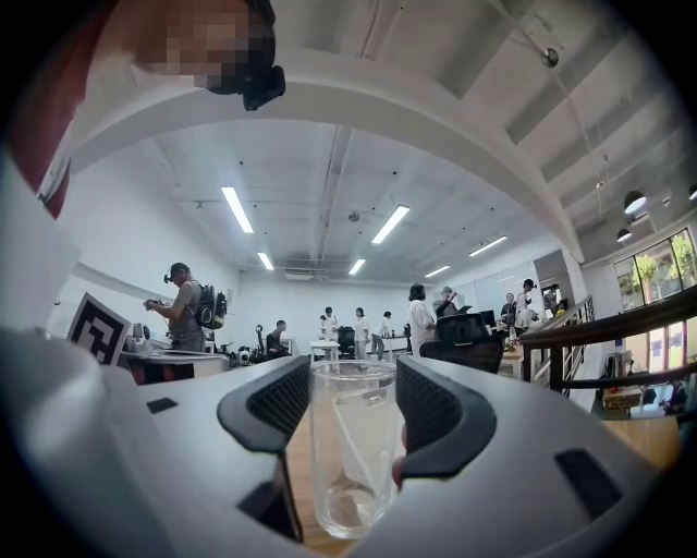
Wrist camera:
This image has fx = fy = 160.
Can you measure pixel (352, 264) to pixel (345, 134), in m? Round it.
4.36 meters
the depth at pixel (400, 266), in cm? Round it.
666 centimeters
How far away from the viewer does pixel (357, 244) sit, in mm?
5026 millimeters
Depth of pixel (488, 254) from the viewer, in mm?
4396 millimeters
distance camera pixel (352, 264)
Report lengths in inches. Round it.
233 inches
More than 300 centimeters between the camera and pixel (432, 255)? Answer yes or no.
yes
